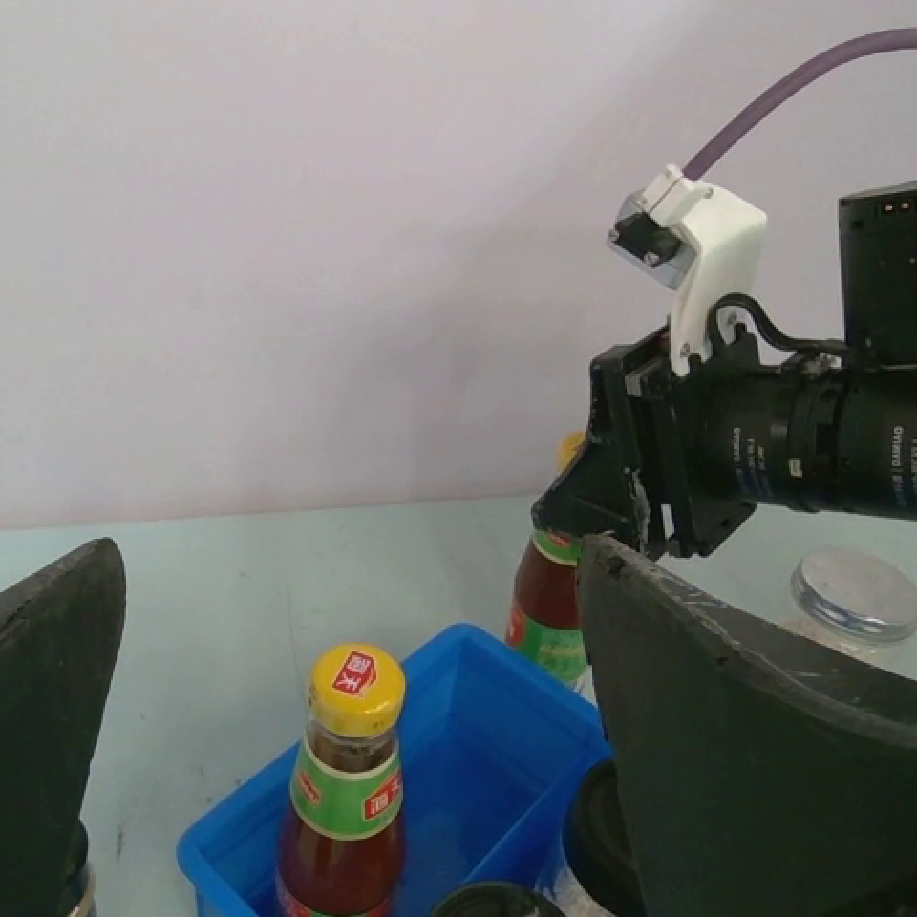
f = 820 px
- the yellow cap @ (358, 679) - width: 3.2 centimeters
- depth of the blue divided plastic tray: 45.6 centimeters
